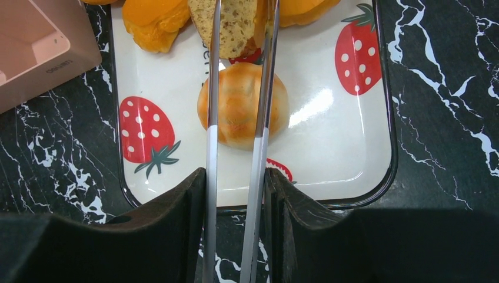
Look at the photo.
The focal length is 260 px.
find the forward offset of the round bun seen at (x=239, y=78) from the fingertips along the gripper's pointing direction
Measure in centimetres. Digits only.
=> 9.0
